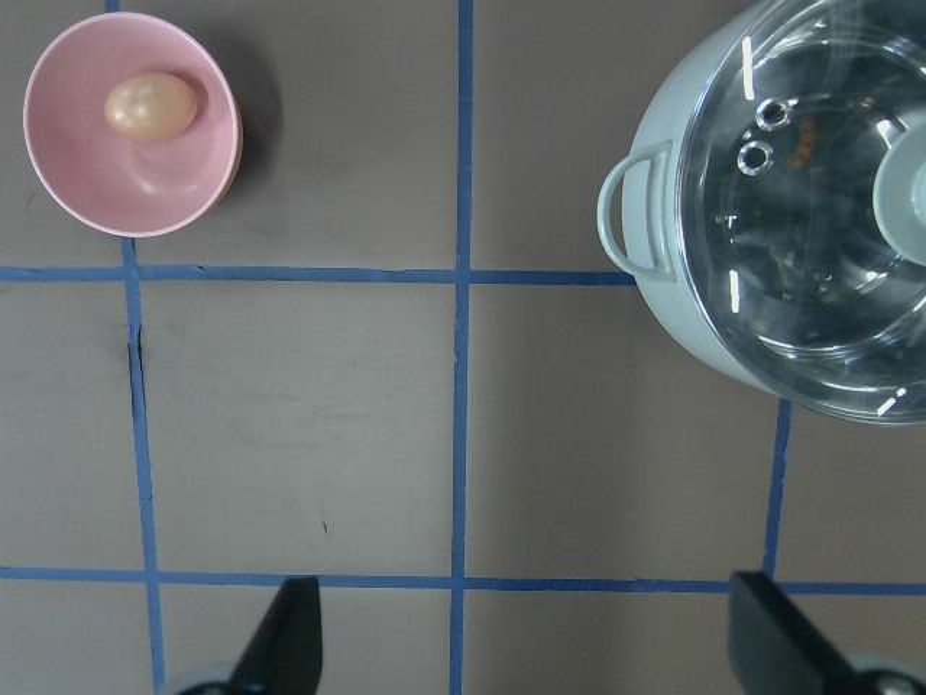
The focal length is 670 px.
How far is the pot from me, looking through this camera? A rough figure will do.
Answer:
approx. 362 millimeters
How far off is the egg from whoever took this picture? A rough figure will do.
Answer:
approx. 436 millimeters
Could you work out the distance between the pot at pixel (x=650, y=217) and the egg at pixel (x=151, y=104)? A rough figure will do.
Answer:
approx. 327 millimeters
Does the egg have a width larger than 40 millimeters?
Answer:
yes
